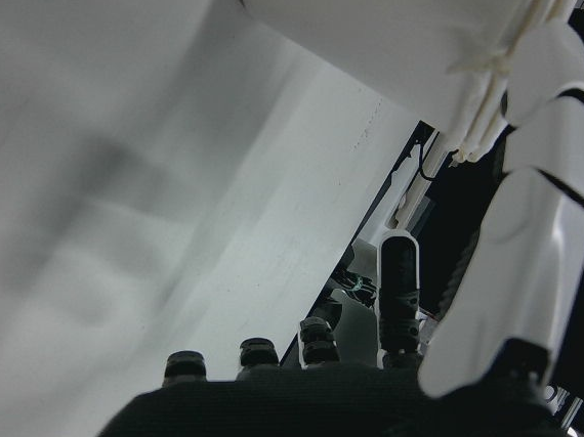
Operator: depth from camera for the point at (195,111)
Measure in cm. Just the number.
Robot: 22.3
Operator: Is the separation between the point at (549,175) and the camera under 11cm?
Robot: Yes
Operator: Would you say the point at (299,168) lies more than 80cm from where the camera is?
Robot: No
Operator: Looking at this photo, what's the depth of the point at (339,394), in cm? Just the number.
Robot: 8.6
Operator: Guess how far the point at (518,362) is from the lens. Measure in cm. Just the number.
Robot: 7.6
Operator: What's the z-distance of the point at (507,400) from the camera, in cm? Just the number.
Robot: 7.3
